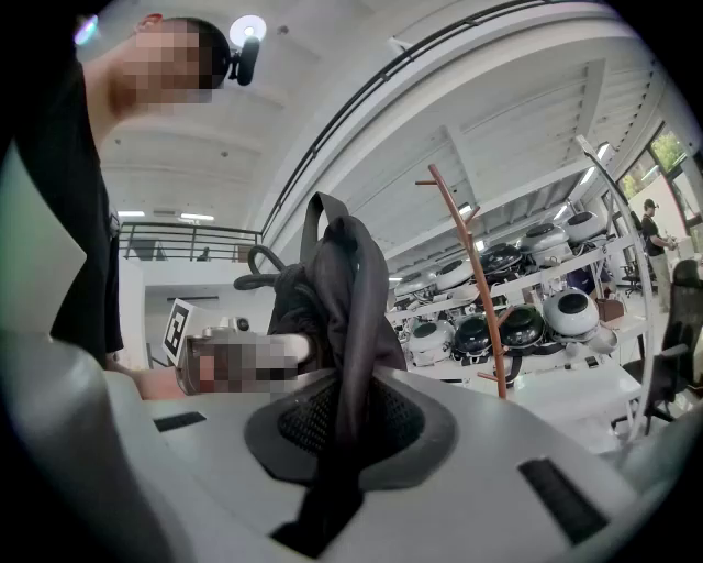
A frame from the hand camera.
<question>Any idea how far the spot at pixel column 422, row 178 is from the spot at pixel column 296, row 232? In m, please.</question>
<answer>1.77</answer>
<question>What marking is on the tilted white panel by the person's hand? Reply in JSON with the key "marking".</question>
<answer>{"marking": "black and white square marker pattern"}</answer>
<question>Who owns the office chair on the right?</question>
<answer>Can't tell from the photo.</answer>
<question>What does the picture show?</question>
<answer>A fisheye view of a bright indoor workspace with a dark fabric item with straps up close, a person in black on the left, and shelves of rounded black and white devices behind.</answer>
<question>Looking at this photo, is the spot at pixel column 464, row 188 farther from the camera than the spot at pixel column 205, row 300? (yes/no)</question>
<answer>no</answer>
<question>Going by depth from the camera, is the point @ column 357, row 320 the nearer one relative to the spot at pixel column 421, row 152? (yes/no)</question>
<answer>yes</answer>
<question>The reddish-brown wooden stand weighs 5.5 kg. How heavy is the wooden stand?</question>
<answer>The wooden stand weighs 5.5 kg.</answer>
<question>I'd like the distance from the camera to the spot at pixel column 257, row 225. In m, please.</question>
<answer>4.05</answer>
